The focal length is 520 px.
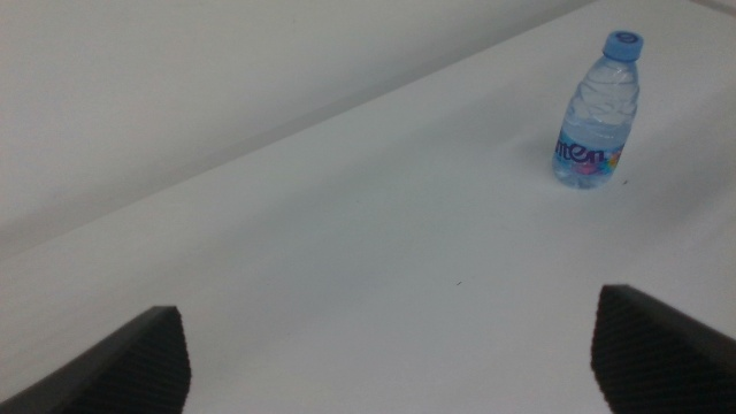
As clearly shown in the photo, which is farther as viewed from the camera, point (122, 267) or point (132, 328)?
point (122, 267)

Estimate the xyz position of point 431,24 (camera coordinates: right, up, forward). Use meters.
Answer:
(0.082, 0.262, 0.739)

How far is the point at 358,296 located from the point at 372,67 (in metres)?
0.370

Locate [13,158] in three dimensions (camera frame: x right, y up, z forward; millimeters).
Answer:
(-367, 52, 531)

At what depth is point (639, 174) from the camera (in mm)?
562

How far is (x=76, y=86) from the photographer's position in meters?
0.525

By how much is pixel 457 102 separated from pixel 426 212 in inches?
7.68

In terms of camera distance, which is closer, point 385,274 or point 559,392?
point 559,392

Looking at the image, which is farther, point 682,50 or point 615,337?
point 682,50

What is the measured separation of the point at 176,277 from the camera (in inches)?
19.98

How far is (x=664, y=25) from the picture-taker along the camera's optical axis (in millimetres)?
759

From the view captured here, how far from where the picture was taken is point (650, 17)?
0.776 metres

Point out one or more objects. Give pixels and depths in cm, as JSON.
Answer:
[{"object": "bottle", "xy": [595, 113], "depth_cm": 49.7}]

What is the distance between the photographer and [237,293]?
0.491m

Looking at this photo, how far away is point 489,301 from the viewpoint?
46.8cm

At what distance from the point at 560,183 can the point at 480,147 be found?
0.101 m

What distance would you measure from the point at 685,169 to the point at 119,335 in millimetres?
604

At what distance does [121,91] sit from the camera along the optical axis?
21.78 inches
